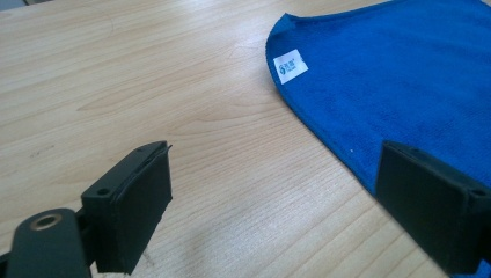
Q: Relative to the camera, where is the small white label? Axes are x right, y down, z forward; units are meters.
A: (0.037, -0.060, 0.206)
